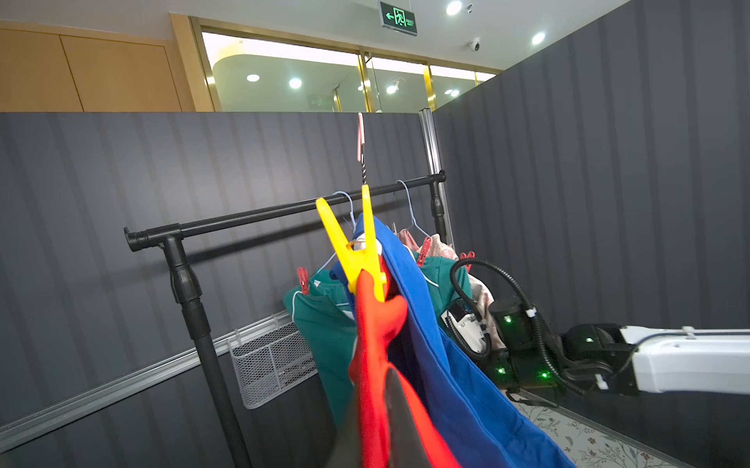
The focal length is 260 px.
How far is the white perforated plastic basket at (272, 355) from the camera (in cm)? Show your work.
True size ~ 14.7 cm
Opposite edges: (255, 330), (283, 391)
Size in pixels = sqrt((283 - 255)**2 + (391 - 330)**2) = 67 px
Depth = focal length * true size / size in pixels = 260 * 14.7 / 67 = 57.0 cm
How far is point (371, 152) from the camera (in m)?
0.843
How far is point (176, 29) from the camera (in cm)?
172.4
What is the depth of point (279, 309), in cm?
66.9
